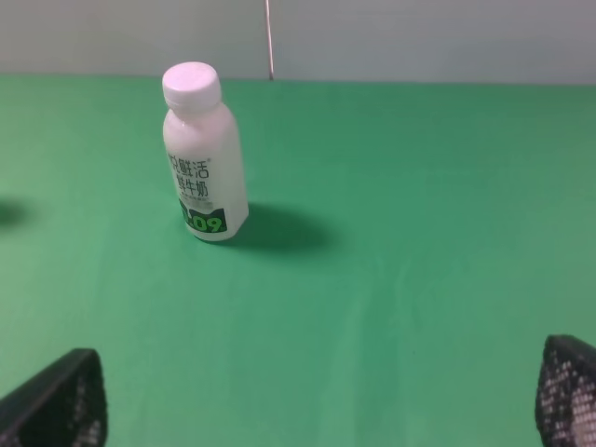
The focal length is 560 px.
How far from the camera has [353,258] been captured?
19.05 inches

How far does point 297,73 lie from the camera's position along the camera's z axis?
679 millimetres

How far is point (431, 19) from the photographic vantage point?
61.8cm

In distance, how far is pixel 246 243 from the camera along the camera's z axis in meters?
0.500

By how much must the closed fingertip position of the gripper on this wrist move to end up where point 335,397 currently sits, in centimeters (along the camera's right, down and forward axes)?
(2.4, 8.9, 27.5)

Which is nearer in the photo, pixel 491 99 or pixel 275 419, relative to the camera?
pixel 275 419

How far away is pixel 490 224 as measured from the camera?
507mm

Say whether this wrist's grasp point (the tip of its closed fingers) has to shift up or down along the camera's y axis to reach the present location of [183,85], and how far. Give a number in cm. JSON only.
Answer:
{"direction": "up", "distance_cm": 13.1}

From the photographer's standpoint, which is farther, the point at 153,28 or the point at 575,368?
the point at 153,28

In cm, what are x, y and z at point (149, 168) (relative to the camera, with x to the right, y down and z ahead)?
(-15.0, -6.1, 57.8)

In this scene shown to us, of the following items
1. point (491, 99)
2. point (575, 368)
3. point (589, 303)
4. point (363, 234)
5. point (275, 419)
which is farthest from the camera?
point (491, 99)

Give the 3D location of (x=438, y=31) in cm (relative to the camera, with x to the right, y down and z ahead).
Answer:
(15.8, -21.7, 62.7)

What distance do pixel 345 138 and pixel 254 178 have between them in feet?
0.374

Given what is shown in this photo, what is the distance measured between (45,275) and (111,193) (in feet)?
0.354

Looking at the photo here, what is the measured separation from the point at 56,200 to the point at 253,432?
31.1 cm

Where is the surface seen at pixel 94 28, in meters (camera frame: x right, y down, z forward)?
(-0.236, -0.233, 0.664)

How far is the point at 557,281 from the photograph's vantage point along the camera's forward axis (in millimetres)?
459

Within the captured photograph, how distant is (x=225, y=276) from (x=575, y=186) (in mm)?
341

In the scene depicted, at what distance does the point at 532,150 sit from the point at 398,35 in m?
0.195

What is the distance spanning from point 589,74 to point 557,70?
0.037 metres

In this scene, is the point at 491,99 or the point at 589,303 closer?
the point at 589,303

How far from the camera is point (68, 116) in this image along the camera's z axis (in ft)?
2.124

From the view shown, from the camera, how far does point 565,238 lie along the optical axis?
1.611ft

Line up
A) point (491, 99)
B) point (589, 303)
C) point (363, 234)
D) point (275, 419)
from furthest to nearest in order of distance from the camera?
1. point (491, 99)
2. point (363, 234)
3. point (589, 303)
4. point (275, 419)

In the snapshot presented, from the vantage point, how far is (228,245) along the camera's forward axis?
0.499 m

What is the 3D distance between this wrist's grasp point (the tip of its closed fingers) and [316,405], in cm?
28.6

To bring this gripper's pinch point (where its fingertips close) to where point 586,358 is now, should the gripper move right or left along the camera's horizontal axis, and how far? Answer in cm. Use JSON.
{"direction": "right", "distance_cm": 5.1}
